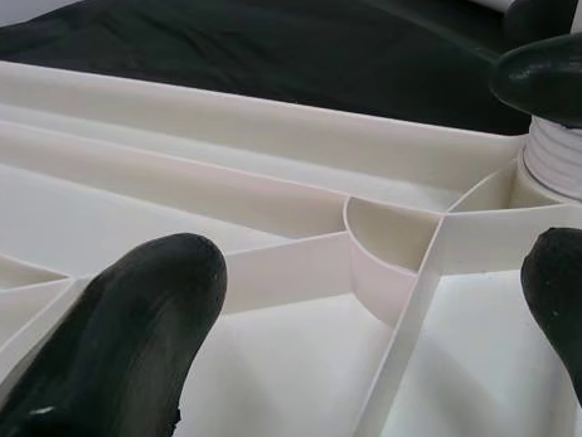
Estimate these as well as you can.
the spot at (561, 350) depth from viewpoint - 8.6 centimetres
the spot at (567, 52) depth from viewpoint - 13.2 centimetres
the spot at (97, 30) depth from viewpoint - 48.9 centimetres
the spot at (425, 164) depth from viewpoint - 22.5 centimetres
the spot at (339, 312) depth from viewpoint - 19.5 centimetres
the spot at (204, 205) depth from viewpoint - 24.7 centimetres
